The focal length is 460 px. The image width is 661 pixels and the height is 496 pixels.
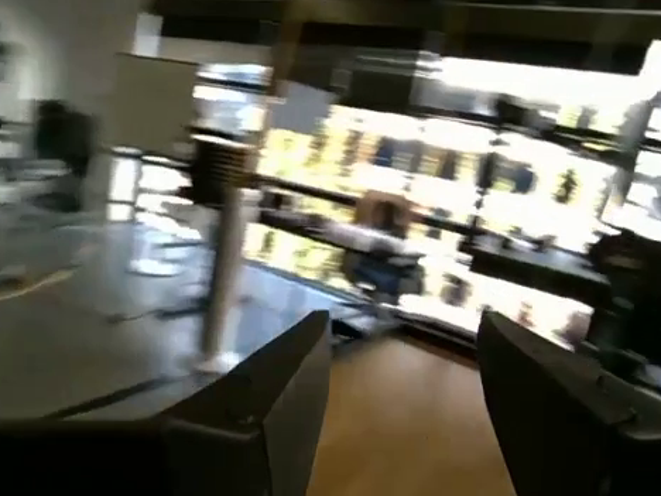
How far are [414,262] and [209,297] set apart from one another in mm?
1075

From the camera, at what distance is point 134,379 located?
84.95 inches

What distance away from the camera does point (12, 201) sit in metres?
4.234

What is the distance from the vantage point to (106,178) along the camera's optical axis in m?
4.746

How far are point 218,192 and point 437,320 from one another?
1892 millimetres

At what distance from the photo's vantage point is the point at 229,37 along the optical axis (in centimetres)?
441.4

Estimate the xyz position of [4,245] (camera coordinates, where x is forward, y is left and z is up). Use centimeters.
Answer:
(361.6, 243.9, 2.0)

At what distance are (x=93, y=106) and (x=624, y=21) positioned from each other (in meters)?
4.496

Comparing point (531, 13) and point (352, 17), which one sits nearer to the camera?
point (531, 13)

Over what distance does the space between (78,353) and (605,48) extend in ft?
11.890

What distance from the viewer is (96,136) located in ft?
15.064

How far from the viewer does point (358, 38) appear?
379.9 cm

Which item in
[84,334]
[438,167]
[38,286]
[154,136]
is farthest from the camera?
[154,136]

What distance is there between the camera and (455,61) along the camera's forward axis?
134.64 inches

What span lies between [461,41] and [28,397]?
341.7cm

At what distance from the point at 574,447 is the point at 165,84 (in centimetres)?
462.3

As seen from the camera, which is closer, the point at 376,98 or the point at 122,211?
the point at 376,98

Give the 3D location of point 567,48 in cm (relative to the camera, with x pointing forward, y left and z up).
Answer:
(302.9, -164.1, 138.2)

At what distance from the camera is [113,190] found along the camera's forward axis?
4789 millimetres

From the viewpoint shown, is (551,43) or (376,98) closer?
(551,43)

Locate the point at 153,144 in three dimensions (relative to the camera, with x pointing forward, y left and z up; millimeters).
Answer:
(4265, 1591, 932)

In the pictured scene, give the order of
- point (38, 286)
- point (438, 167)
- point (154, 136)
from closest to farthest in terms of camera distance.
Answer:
point (38, 286) < point (438, 167) < point (154, 136)

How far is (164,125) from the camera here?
13.784 feet
